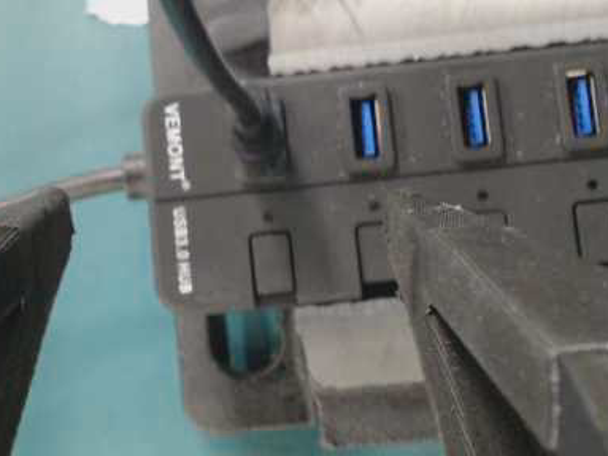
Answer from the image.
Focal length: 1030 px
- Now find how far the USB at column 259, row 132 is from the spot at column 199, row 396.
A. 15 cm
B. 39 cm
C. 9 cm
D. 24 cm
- C
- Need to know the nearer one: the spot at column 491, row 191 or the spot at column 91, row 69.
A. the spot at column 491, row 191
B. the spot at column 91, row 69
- A
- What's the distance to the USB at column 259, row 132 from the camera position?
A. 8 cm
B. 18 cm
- B
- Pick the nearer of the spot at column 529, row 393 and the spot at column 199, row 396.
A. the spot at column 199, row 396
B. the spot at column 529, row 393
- B
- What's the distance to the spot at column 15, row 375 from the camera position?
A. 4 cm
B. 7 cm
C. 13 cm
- C
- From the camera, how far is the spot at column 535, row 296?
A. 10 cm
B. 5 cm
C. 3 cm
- A
